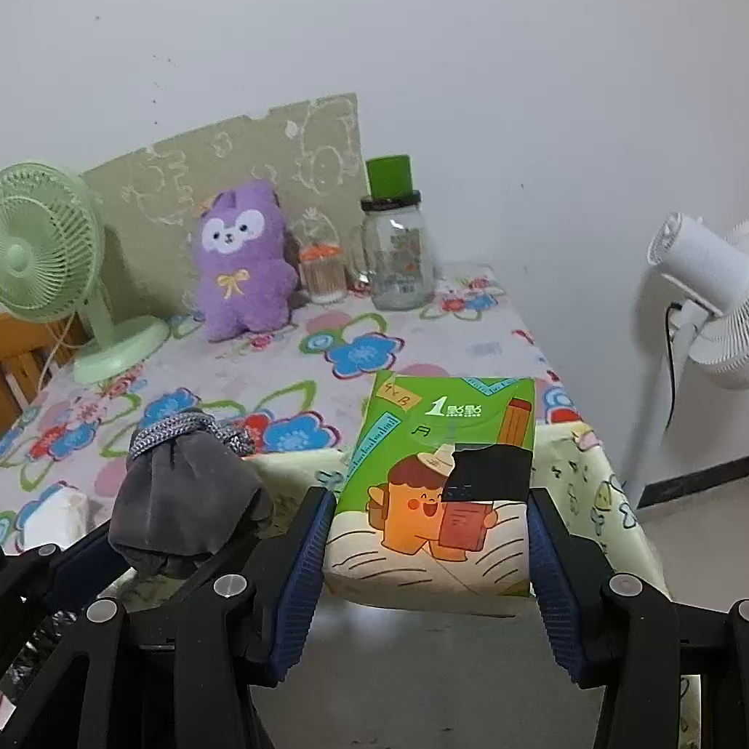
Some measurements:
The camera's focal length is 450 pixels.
* **required jaw opening for the green packet:** 47mm
* **the green packet camera range:** 104mm
